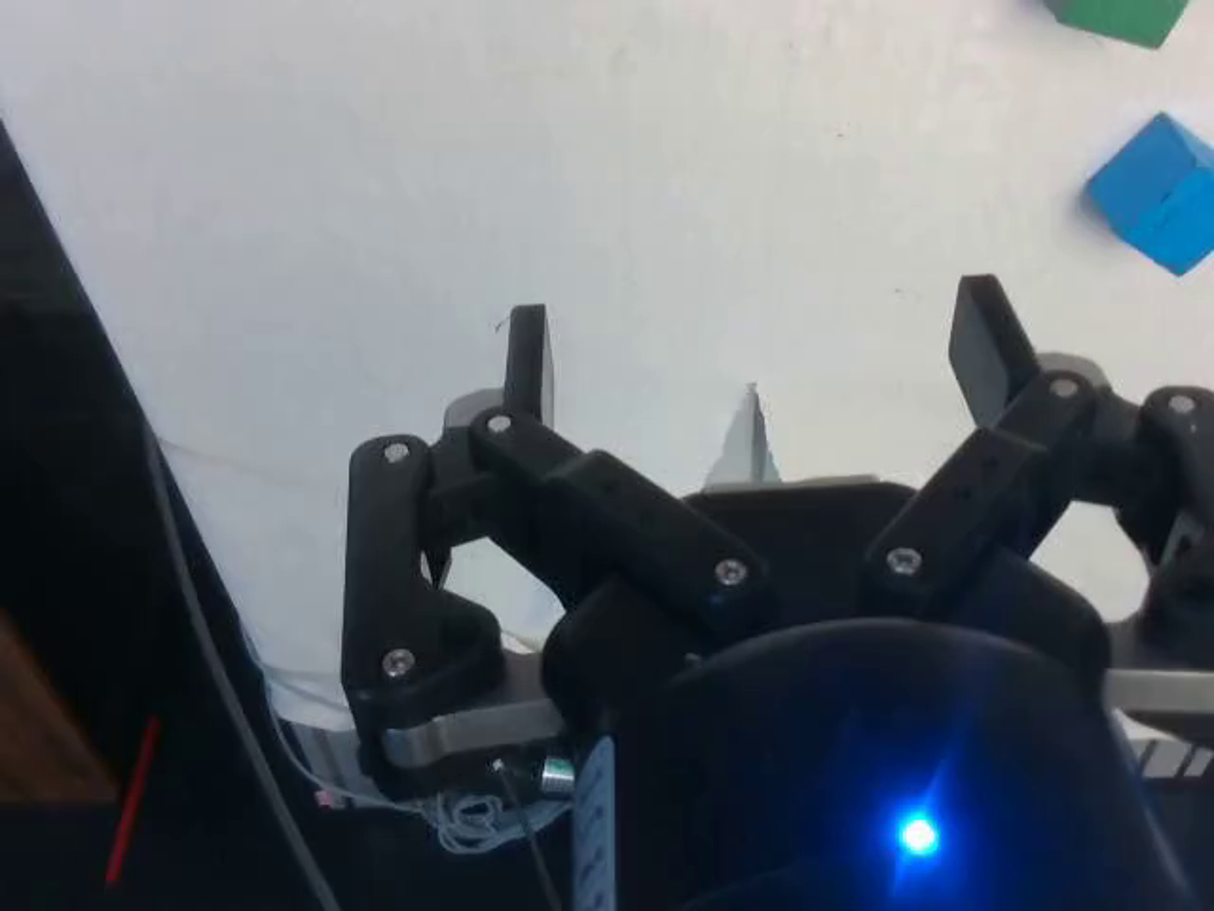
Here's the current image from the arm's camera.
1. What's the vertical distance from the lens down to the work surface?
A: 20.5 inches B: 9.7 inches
A
